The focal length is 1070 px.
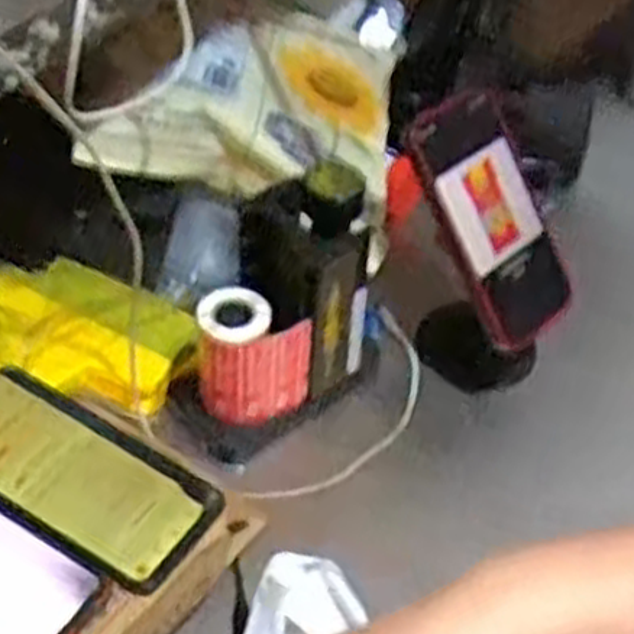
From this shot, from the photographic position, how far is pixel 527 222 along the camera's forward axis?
0.74 m

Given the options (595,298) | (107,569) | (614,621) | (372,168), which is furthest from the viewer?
(595,298)

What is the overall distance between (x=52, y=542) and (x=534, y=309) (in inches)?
15.11

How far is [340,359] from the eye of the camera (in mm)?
755

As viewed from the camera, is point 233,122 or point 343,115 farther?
point 343,115

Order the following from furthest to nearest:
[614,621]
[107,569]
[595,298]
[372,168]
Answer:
[595,298], [372,168], [107,569], [614,621]

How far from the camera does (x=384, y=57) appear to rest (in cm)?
96.7

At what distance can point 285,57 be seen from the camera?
2.796ft

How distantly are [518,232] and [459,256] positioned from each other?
0.05m

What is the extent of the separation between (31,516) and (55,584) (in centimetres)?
5.1

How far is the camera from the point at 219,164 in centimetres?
77.3

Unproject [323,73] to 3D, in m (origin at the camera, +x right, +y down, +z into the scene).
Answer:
(0.006, -0.197, 0.869)

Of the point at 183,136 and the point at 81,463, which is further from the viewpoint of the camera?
the point at 183,136

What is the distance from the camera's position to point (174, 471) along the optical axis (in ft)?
2.01

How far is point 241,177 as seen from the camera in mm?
778

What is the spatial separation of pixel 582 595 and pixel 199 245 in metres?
0.52

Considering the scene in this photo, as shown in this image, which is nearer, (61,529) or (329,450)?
(61,529)

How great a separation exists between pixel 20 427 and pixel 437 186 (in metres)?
0.30

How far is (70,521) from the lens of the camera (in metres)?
0.59

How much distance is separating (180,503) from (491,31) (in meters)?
0.70

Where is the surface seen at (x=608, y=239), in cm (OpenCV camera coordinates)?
(34.2, -9.1, 123.8)

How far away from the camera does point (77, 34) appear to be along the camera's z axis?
1.923 feet

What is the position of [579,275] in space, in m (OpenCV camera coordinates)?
(0.323, -0.051, 1.300)
